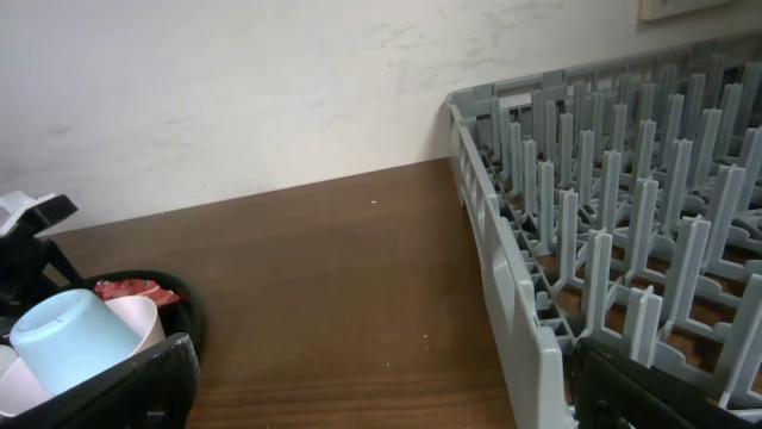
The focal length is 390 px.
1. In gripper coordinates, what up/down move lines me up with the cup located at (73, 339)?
0.139m down
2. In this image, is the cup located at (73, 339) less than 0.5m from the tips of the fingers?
Yes
